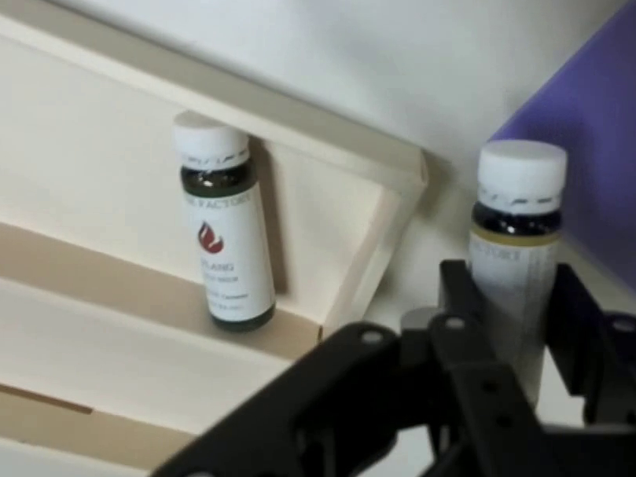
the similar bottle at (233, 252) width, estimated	2 cm.
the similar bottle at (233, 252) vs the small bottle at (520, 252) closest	The small bottle.
